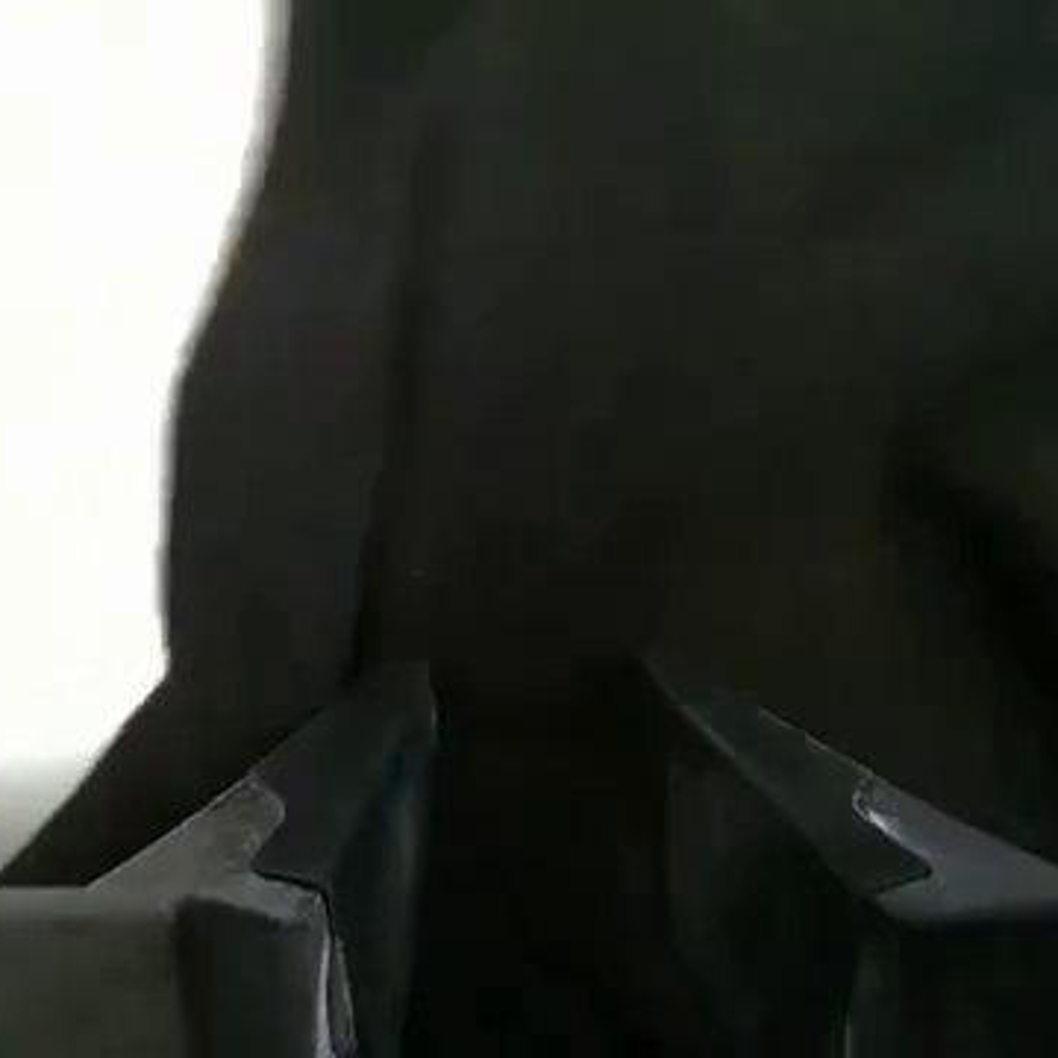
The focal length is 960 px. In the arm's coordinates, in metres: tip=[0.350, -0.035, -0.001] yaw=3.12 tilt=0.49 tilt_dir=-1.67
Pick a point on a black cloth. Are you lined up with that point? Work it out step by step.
Black cloth: at (536, 636)
Going straight down, the gripper lands at: (521, 701)
Offset right in the image ≈ 0.002 m
Offset up in the image ≈ 0.008 m
Image right, in the arm's axes = (cos(yaw), sin(yaw)) = (cos(3.12), sin(3.12)) = (-1.000, 0.022)
Image up, in the arm's axes = (-sin(yaw), cos(yaw)) = (-0.022, -1.000)
Move = offset right × image right + offset up × image up = 0.002 × (-1.000, 0.022) + 0.008 × (-0.022, -1.000) = (-0.002, -0.008) m
New position = tip + move = (0.350, -0.035) + (-0.002, -0.008) = (0.348, -0.043) m
Length of the move = √((-0.002)² + (-0.008)²) = 0.008 m
Lined up (within 0.02 m)? 0.008 < 0.02, so yes
